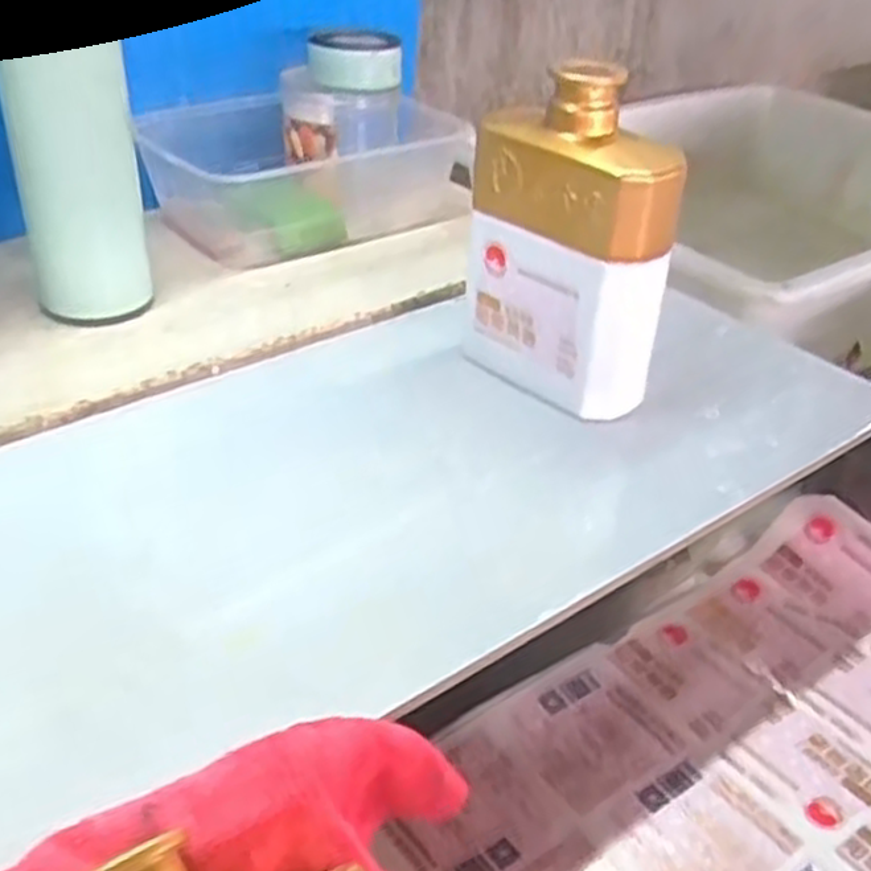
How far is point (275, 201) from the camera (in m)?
0.654
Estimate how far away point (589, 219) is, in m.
0.485
